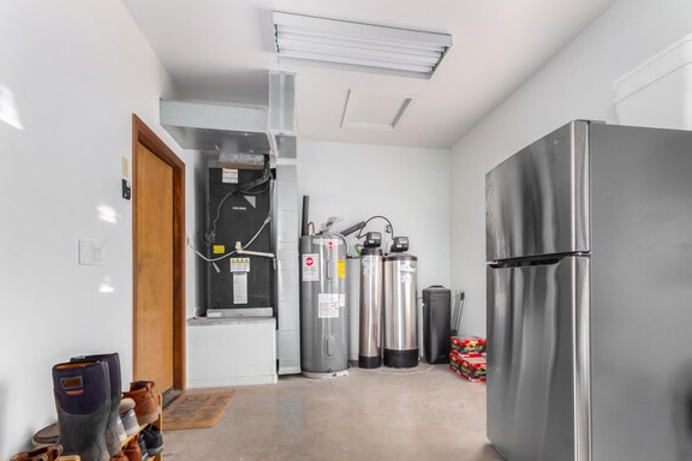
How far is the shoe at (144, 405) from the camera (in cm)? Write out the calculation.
Edges: (133, 381), (155, 421)
Physical span across the view: about 23.0 cm
Span in pixels = sqrt((155 - 133)^2 + (421 - 381)^2) = 46 px
Focal length: about 360 px
Distance from the camera = focal length * physical span / span in pixels = 360 * 23.0 / 46 = 180.0 cm
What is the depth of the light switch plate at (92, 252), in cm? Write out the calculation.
Edges: (77, 252), (104, 252)
Physical span across the view: about 13.4 cm
Span in pixels = 104 - 77 = 27 px
Distance from the camera = focal length * physical span / span in pixels = 360 * 13.4 / 27 = 178.7 cm
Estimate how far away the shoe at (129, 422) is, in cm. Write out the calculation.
Edges: (127, 410), (134, 434)
Physical span across the view: about 11.1 cm
Span in pixels = sqrt((134 - 127)^2 + (434 - 410)^2) = 25 px
Distance from the camera = focal length * physical span / span in pixels = 360 * 11.1 / 25 = 159.8 cm
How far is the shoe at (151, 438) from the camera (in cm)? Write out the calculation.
Edges: (151, 424), (151, 456)
Physical span across the view: about 16.7 cm
Span in pixels = 456 - 424 = 32 px
Distance from the camera = focal length * physical span / span in pixels = 360 * 16.7 / 32 = 187.9 cm
